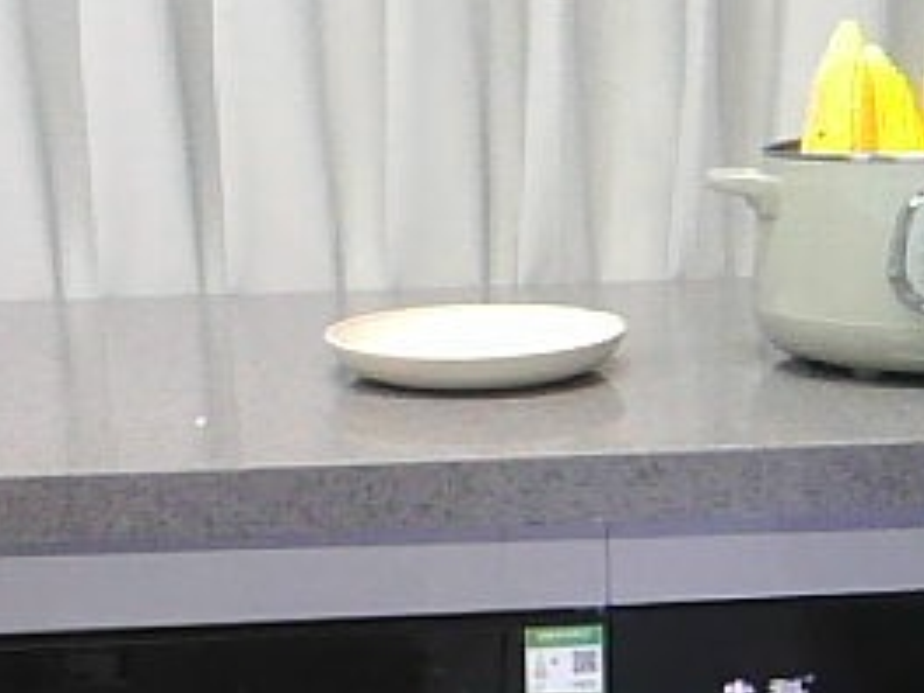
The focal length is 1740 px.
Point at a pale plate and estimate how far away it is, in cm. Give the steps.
Pixel: (442, 365)
Edges: (338, 352), (617, 341)
Size in the image = sqrt((617 - 338)^2 + (352 - 341)^2) = 279 px
Actual size: about 17.2 cm
Distance = focal length * actual size / size in the image = 1740 * 17.2 / 279 = 107.3 cm
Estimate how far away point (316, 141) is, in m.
1.477
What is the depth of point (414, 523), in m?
0.916
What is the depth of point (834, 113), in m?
1.117
